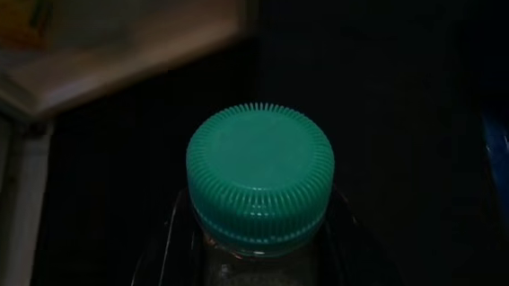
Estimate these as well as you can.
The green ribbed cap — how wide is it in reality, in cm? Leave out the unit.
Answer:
2.8
